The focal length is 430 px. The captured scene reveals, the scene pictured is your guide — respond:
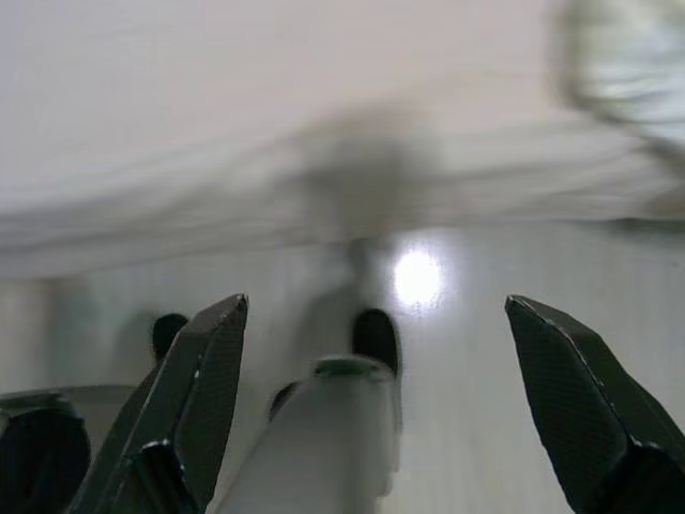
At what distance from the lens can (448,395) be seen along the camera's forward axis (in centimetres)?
63.6

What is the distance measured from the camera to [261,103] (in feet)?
0.681

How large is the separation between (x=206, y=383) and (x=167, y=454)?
0.048ft

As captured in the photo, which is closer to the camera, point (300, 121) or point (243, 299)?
point (243, 299)

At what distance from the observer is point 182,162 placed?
0.692 ft

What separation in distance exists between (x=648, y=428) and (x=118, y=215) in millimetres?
228

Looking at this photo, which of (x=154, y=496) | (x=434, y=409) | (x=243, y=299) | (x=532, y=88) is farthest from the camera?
(x=434, y=409)

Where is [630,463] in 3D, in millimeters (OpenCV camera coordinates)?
(44, 32, 66)

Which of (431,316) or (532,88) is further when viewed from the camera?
(431,316)

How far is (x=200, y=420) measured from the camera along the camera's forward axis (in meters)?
0.076

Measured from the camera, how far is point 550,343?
0.295ft

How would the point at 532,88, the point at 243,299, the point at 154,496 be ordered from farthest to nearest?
the point at 532,88
the point at 243,299
the point at 154,496

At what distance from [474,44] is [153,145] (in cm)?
15.9

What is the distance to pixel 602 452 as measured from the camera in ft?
0.233

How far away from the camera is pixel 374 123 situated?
203mm

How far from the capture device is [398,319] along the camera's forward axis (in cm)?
63.8

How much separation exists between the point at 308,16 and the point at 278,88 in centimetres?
3.6

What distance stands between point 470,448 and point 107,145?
61.2 cm

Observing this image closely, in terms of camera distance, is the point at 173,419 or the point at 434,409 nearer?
the point at 173,419

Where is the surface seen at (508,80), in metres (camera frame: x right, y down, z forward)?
(0.075, -0.077, 0.195)

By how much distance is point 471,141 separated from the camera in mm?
200

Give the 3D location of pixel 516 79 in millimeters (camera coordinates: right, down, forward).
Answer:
(78, -77, 194)

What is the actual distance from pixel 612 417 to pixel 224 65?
0.680ft
